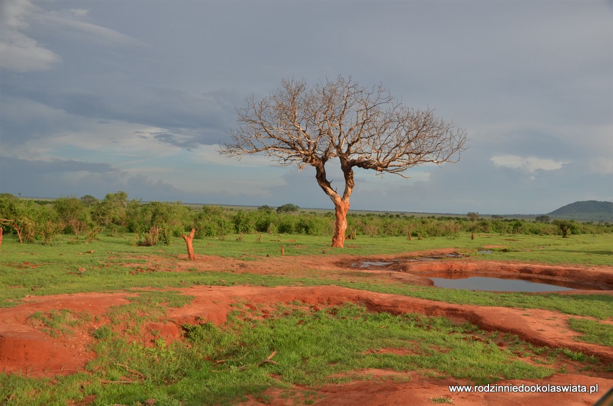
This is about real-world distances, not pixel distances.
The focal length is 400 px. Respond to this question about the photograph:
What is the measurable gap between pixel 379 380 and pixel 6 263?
13604 mm

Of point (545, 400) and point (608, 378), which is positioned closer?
point (545, 400)

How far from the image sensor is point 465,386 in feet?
17.7

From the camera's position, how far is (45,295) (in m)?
9.77

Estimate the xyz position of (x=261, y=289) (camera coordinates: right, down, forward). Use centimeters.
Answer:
(-129, 251, 1171)

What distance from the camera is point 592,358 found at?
716 centimetres

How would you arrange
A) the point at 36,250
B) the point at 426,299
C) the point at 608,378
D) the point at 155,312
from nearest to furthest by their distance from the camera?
the point at 608,378
the point at 155,312
the point at 426,299
the point at 36,250

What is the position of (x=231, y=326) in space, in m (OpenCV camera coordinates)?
(-1.65, 2.71, 8.88)

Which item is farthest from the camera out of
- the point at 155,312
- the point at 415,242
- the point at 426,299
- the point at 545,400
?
the point at 415,242

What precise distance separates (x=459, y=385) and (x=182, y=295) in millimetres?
6726

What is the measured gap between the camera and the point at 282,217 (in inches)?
1535

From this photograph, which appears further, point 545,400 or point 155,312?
point 155,312

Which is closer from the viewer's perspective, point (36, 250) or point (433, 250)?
point (36, 250)

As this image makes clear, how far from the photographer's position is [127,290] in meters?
10.5

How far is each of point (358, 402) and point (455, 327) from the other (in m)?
5.12

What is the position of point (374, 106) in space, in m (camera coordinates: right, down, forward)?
(3.83, -5.46, 22.78)

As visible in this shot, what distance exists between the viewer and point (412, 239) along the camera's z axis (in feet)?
116

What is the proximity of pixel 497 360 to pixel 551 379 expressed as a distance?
64.1 inches

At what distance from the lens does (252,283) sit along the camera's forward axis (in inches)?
517

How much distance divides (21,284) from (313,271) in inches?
401

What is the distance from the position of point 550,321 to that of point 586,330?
713mm

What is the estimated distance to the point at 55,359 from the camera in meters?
6.50

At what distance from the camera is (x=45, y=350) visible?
21.5 feet
